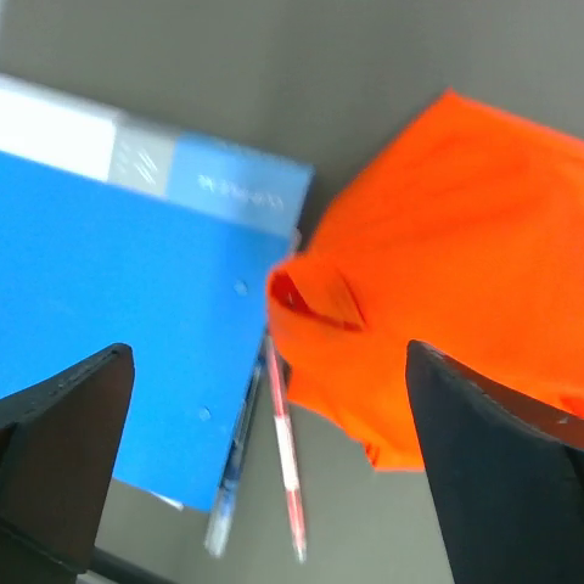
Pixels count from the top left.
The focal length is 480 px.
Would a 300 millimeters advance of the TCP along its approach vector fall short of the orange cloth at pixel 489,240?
no
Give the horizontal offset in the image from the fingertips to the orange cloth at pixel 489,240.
For the orange cloth at pixel 489,240: 121 millimeters right.
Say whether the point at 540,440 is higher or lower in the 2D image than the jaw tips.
The point at 540,440 is lower in the 2D image.
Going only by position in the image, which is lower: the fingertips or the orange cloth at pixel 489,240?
The fingertips are lower in the image.
